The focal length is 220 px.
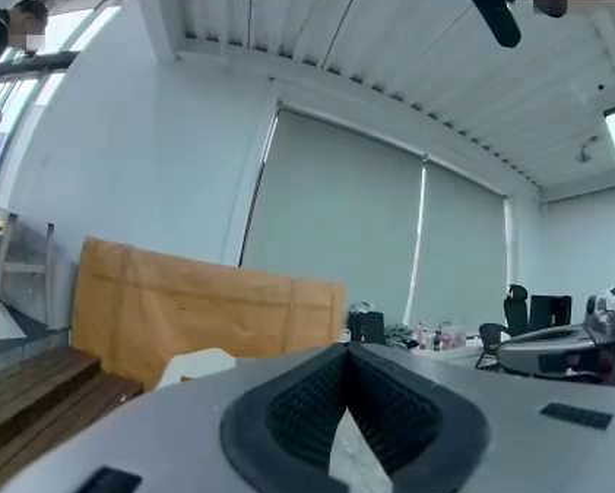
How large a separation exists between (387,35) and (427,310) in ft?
8.57

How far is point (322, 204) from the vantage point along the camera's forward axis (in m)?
1.93

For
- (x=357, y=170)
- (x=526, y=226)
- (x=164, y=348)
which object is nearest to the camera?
(x=164, y=348)

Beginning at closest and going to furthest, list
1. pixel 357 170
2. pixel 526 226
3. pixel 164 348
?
pixel 164 348 < pixel 357 170 < pixel 526 226

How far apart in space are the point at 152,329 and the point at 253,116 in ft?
5.84

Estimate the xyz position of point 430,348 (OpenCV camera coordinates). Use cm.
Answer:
(121.0, 105.9, 191.7)

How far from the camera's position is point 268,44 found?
154.8 cm

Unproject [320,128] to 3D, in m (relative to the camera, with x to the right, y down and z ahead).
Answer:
(0.105, -1.149, 1.980)

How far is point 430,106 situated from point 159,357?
3240 mm

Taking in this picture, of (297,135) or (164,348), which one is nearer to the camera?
(164,348)

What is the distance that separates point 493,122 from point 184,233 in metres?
3.17

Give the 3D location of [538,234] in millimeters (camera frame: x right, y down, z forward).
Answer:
(3749, -156, 2472)

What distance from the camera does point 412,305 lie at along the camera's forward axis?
2.09m

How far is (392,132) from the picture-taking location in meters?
2.03

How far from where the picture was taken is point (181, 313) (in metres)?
1.41

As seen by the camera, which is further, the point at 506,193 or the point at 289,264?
the point at 506,193

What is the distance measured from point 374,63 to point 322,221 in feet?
4.97

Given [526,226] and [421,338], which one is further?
[526,226]

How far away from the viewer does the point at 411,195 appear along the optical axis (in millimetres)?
2164

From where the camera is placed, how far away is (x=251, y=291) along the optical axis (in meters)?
1.54

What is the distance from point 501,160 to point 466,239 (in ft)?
4.44

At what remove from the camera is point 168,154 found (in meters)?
1.52

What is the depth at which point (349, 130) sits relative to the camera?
6.724ft
